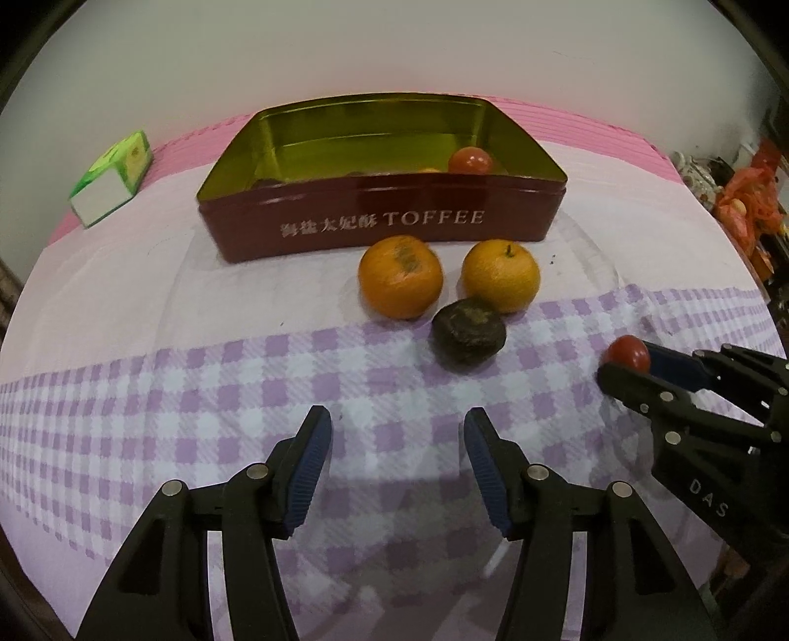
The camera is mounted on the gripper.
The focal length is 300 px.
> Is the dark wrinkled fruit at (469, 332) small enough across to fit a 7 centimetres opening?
yep
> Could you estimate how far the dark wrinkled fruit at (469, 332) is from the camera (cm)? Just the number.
12.8
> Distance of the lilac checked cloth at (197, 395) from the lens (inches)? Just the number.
5.2
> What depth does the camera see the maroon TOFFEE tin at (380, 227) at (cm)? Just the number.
17.4
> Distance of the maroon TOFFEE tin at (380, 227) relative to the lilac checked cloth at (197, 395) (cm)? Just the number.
14.1
